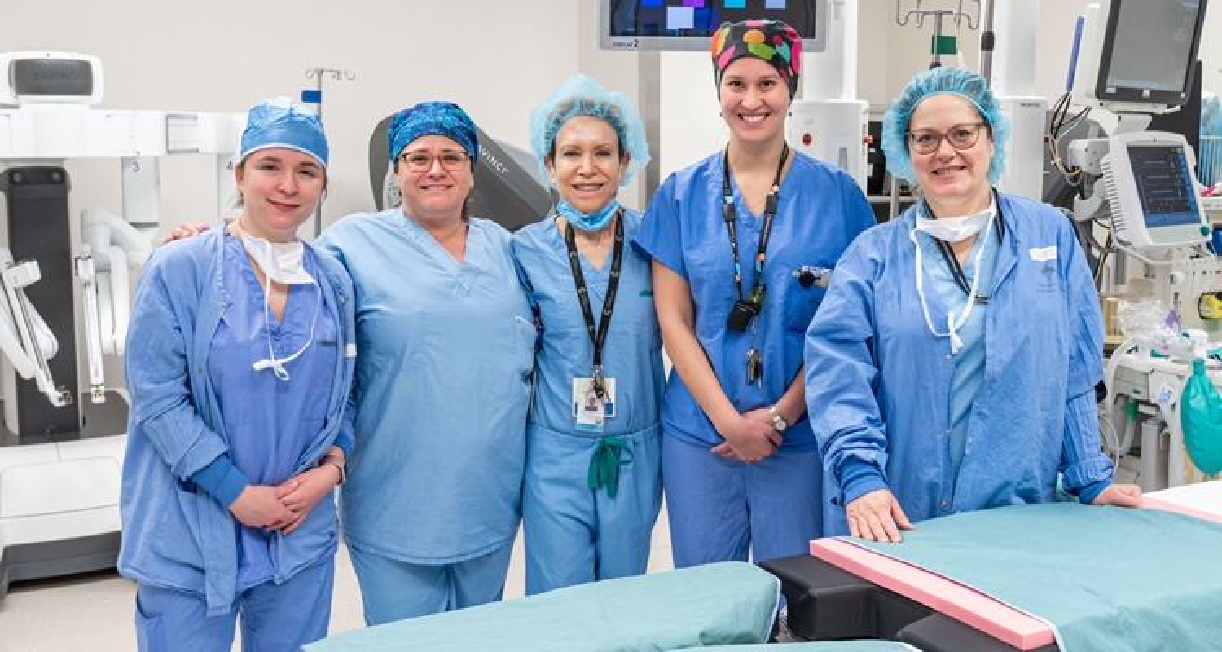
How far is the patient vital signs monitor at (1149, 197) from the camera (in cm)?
302.9
